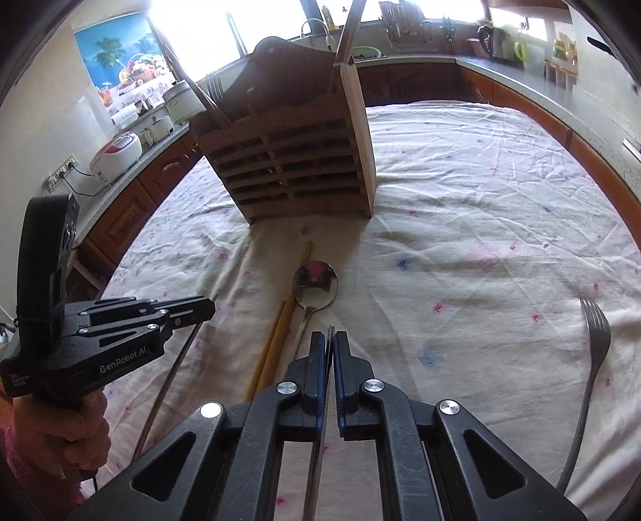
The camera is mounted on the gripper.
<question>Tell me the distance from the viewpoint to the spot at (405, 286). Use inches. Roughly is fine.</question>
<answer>~7 inches</answer>
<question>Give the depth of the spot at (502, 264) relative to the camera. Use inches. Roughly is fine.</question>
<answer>~6 inches</answer>
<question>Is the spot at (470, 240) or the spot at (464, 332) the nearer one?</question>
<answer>The spot at (464, 332)</answer>
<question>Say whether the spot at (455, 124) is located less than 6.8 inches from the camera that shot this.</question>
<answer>No</answer>
